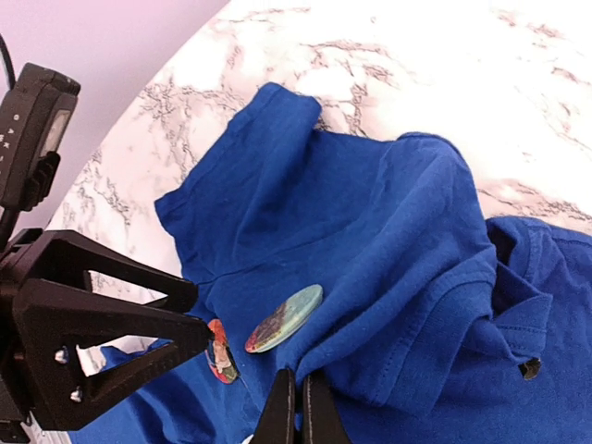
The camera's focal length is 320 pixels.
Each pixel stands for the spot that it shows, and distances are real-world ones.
### Distance, the point at (x=374, y=417) to the point at (x=110, y=199)?
about 355 millimeters

### Estimate the camera's range to the point at (x=110, y=199).
about 341 millimeters

### In this picture, how far from the camera is the point at (x=463, y=45)?
about 220 millimeters

### What depth does the camera see the point at (x=272, y=36) at?
about 320 millimeters

### Estimate the distance between the camera and the point at (x=374, y=417).
about 111 millimeters

